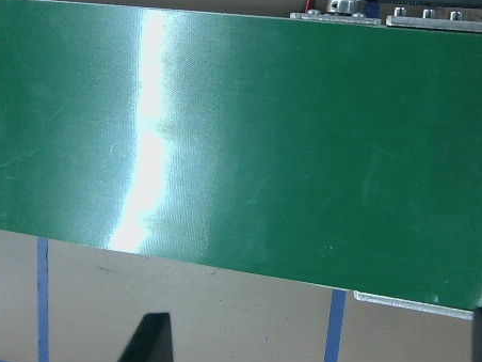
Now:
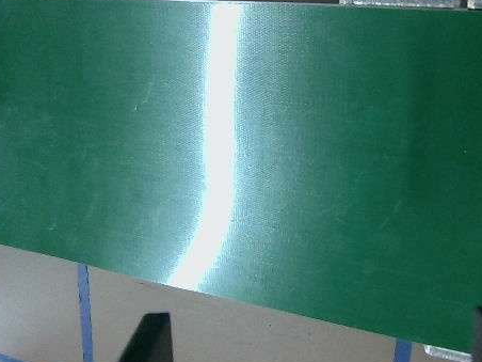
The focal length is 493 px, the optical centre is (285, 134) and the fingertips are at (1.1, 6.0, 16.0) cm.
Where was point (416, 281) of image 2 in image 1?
[345, 239]
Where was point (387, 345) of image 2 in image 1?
[323, 310]
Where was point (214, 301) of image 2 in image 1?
[171, 279]
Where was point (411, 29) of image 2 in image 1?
[344, 39]
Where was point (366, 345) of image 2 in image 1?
[304, 312]
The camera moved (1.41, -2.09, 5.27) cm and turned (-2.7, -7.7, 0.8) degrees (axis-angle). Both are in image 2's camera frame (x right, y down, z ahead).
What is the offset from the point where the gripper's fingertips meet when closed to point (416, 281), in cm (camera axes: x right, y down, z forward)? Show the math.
Match in image 1: (345, 239)
Lens distortion: small
With the camera's turn undone = (345, 239) rotated by (2.7, 7.7, -0.8) degrees = (414, 216)
Shift in y = 216 − 281 = -65 px
Pixels from centre = 216 − 134 = 82 px
Depth = (focal length × move down − pixels from centre × move ahead) / shift = (493 × (-2.09) − 82 × 5.27) / (-65) = (-1030.37 − 432.14) / (-65) = -1462.51 / (-65) = 22.5 cm
Right of the camera = (x − centre x) × depth / focal length = (416 − 285) × 22.5 / 493 = 6.0 cm
Down from the camera = (y − centre y) × depth / focal length = (281 − 134) × 22.5 / 493 = 6.7 cm
From the fingertips = (right, down, depth) − fingertips = (6.0, 6.7, 22.5) − (1.1, 6.0, 16.0) = (4.9, 0.7, 6.5) cm
Between the fingers? no
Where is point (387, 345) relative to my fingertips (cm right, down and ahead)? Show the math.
Match in image 1: (323, 310)
Lens distortion: small
With the camera's turn undone = (323, 310) rotated by (2.7, 7.7, -0.8) degrees = (392, 286)
Shift in y = 286 − 345 = -59 px
Pixels from centre = 286 − 134 = 152 px
Depth = (focal length × move down − pixels from centre × move ahead) / shift = (493 × (-2.09) − 152 × 5.27) / (-59) = (-1030.37 − 801.04) / (-59) = -1831.41 / (-59) = 31.0 cm
Right of the camera = (x − centre x) × depth / focal length = (387 − 285) × 31.0 / 493 = 6.4 cm
Down from the camera = (y − centre y) × depth / focal length = (345 − 134) × 31.0 / 493 = 13.3 cm
From the fingertips = (right, down, depth) − fingertips = (6.4, 13.3, 31.0) − (1.1, 6.0, 16.0) = (5.3, 7.3, 15.0) cm
Between the fingers? no
